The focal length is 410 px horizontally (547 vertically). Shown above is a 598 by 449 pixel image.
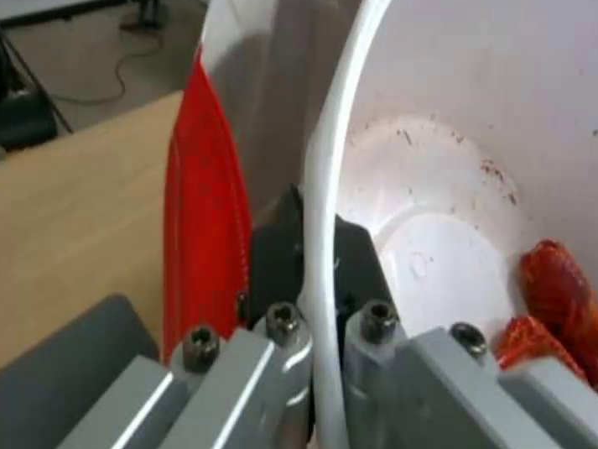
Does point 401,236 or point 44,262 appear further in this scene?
point 44,262

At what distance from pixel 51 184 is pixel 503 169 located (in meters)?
0.495

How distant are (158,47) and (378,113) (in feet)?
8.442

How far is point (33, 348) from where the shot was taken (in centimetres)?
36.0

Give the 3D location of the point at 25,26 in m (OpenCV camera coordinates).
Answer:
(-1.671, -0.910, 2.338)

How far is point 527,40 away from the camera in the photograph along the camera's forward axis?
222 mm

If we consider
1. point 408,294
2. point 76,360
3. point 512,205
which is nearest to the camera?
point 408,294

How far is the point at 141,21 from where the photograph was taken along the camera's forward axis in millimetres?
2585

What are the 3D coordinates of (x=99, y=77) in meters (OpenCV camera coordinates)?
(-1.115, -0.616, 2.183)

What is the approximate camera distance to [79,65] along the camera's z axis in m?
2.216

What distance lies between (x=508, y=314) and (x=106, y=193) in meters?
0.455

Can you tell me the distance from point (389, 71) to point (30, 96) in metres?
2.045

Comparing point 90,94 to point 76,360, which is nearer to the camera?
point 76,360

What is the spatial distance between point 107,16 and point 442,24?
2927 mm

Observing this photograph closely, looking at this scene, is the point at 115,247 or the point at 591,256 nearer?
the point at 591,256

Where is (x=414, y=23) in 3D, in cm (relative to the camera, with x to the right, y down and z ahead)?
(5.5, -7.2, 19.9)

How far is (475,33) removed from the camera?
0.217 meters

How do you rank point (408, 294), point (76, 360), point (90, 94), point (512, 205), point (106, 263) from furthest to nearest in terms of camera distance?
1. point (90, 94)
2. point (106, 263)
3. point (76, 360)
4. point (512, 205)
5. point (408, 294)

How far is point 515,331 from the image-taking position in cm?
20.5

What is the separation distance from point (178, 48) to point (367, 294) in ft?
8.789

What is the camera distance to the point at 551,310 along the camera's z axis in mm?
217

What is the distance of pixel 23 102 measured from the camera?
1.727 metres

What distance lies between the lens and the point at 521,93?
234 millimetres
